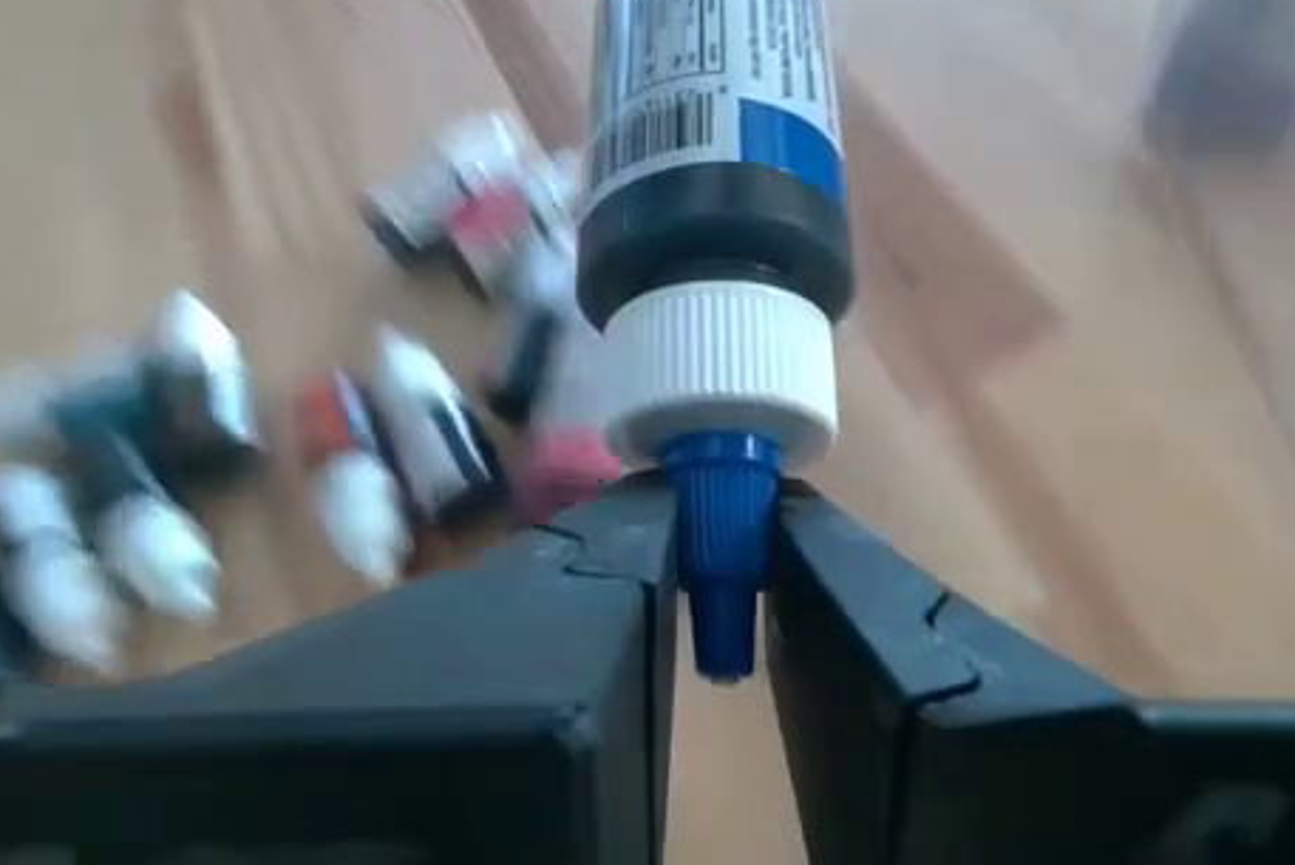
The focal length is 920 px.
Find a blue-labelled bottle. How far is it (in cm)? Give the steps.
Pixel: (718, 253)
Endpoints: (582, 262), (851, 262)
Span in the image = 851 − 582 = 269 px
True span ≈ 3.3 cm
Distance from the camera = focal length × true span / span in the image = 920 × 3.3 / 269 = 11.3 cm
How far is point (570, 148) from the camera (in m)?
0.26
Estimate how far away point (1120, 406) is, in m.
0.20
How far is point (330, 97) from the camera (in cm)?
28.9
